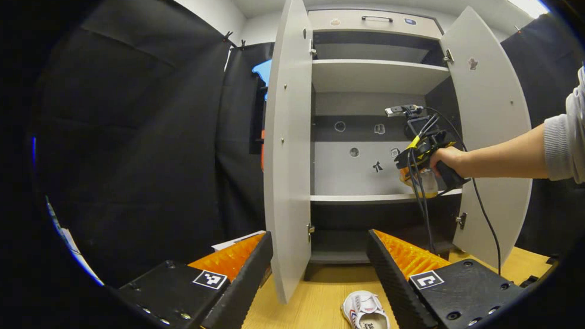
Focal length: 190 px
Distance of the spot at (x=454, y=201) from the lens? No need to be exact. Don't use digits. forty-three centimetres
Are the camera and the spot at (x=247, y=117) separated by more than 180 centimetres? no
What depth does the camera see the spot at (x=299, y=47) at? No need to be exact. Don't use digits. thirty-five centimetres
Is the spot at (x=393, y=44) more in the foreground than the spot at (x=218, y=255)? no
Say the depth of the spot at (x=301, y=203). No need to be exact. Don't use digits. forty centimetres
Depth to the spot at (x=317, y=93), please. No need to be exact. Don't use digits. seventy-five centimetres
